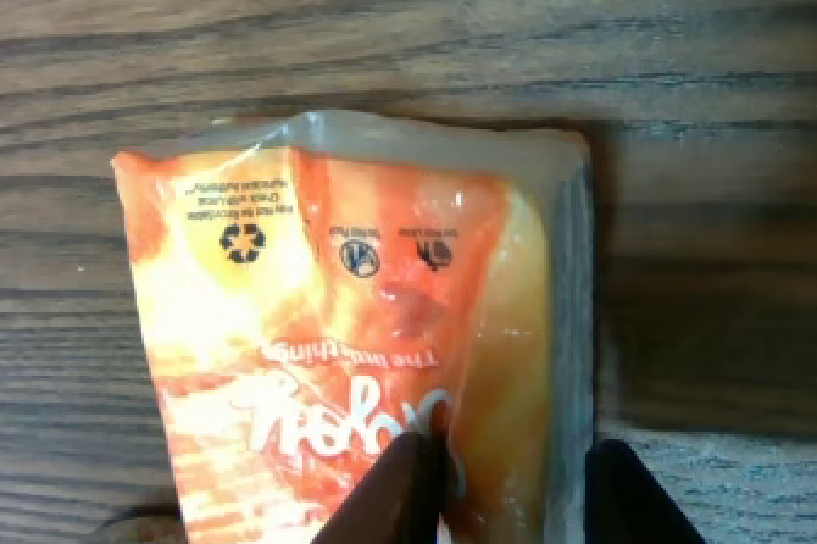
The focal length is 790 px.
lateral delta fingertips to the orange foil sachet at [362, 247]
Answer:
1.8 centimeters left
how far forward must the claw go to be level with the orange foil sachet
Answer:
~1.0 centimeters
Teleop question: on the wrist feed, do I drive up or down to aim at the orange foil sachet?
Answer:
Up
